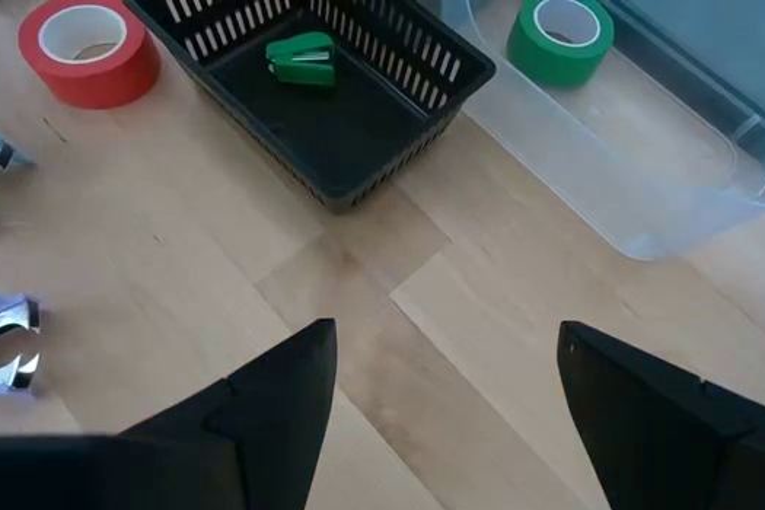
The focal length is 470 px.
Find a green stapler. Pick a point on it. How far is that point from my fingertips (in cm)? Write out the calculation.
Where the fingertips would meet: at (453, 341), depth ~ 10.9 cm
Green stapler: at (300, 61), depth ~ 27.4 cm
Forward = object depth - fingertip depth = 27.4 - 10.9 = 16.5 cm
Right of the fingertips ~ -7.3 cm
Down from the fingertips ~ -13.4 cm
Straight-line distance = sqrt(forward**2 + right**2 + down**2) = sqrt(16.5**2 + (-7.3)**2 + (-13.4)**2) = 22.5 cm
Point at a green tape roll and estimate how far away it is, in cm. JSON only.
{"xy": [563, 35], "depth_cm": 30.2}
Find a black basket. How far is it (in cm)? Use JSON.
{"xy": [379, 108], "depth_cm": 28.5}
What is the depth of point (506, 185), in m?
0.275
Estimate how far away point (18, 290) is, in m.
0.222
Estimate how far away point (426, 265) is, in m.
0.250
